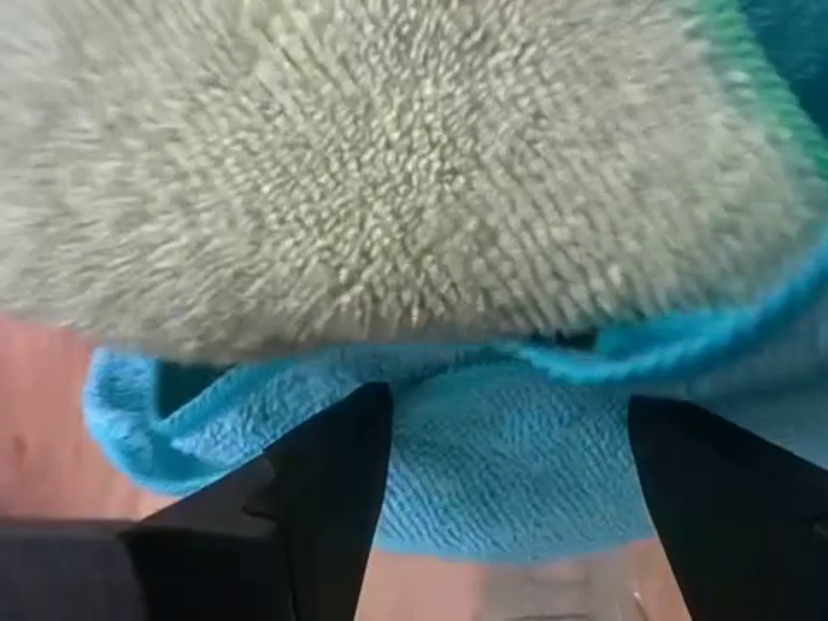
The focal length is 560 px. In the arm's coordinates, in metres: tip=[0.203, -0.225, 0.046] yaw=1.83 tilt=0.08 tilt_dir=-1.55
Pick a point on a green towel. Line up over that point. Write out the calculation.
Green towel: pixel (344, 157)
Going straight down, the gripper lands at: (517, 412)
Gap right in the image ≈ -0.026 m
Gap up in the image ≈ 0.048 m
Image right, in the arm's axes = (cos(yaw), sin(yaw)) = (cos(1.83), sin(1.83)) = (-0.256, 0.967)
Image up, in the arm's axes = (-sin(yaw), cos(yaw)) = (-0.967, -0.256)
Move = gap right × image right + gap up × image up = -0.026 × (-0.256, 0.967) + 0.048 × (-0.967, -0.256) = (-0.040, -0.037) m
New position = tip + move = (0.203, -0.225) + (-0.040, -0.037) = (0.163, -0.262) m
Distance to move = √((-0.040)² + (-0.037)²) = 0.054 m
Lined up to begin with (within 0.02 m)? 0.054 ≥ 0.02, so no
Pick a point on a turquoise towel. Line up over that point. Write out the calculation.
Turquoise towel: pixel (506, 456)
Going straight down, the gripper lands at: (517, 412)
Gap right in the image ≈ -0.002 m
Gap up in the image ≈ -0.011 m
Image right, in the arm's axes = (cos(yaw), sin(yaw)) = (cos(1.83), sin(1.83)) = (-0.256, 0.967)
Image up, in the arm's axes = (-sin(yaw), cos(yaw)) = (-0.967, -0.256)
Move = gap right × image right + gap up × image up = -0.002 × (-0.256, 0.967) + (-0.011) × (-0.967, -0.256) = (0.011, 0.001) m
New position = tip + move = (0.203, -0.225) + (0.011, 0.001) = (0.214, -0.224) m
Distance to move = √(0.011² + 0.001²) = 0.011 m
Lined up to begin with (within 0.02 m)? 0.011 < 0.02, so yes
